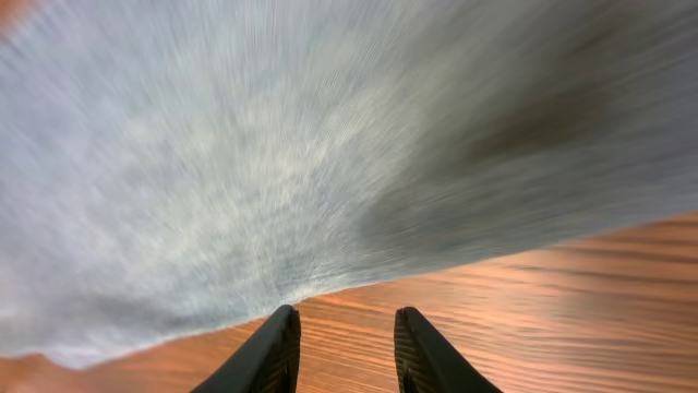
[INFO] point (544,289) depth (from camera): 13.3 centimeters
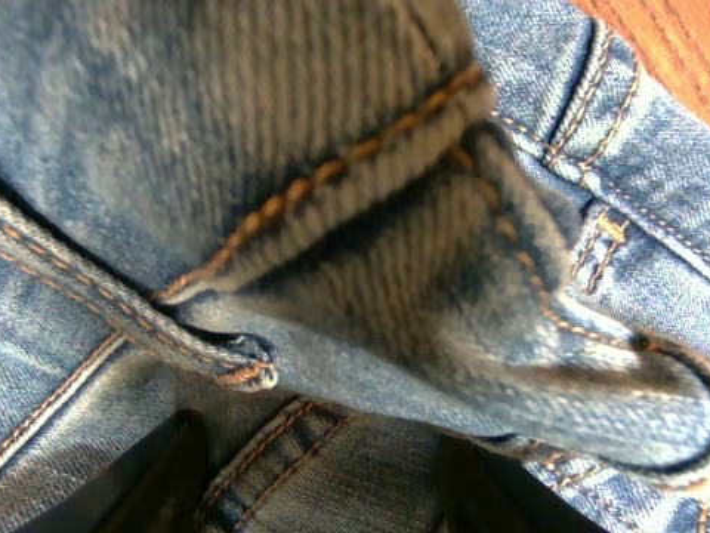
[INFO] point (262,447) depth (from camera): 9.0 centimeters
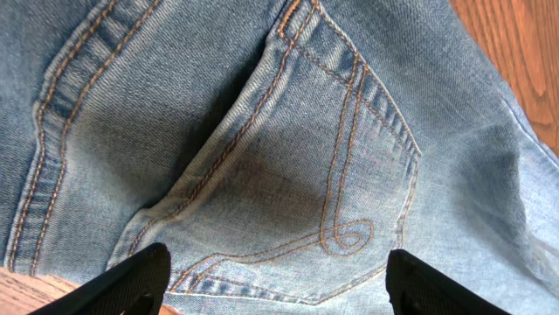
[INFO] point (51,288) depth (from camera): 15.7 centimeters
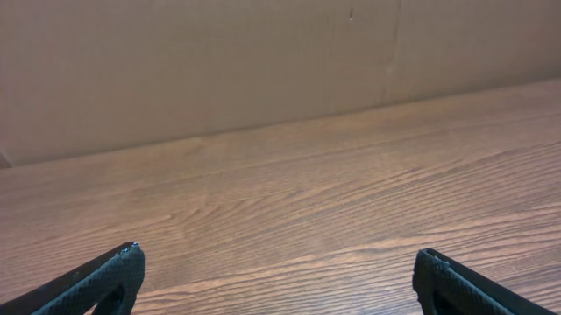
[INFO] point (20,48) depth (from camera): 47.7 centimeters
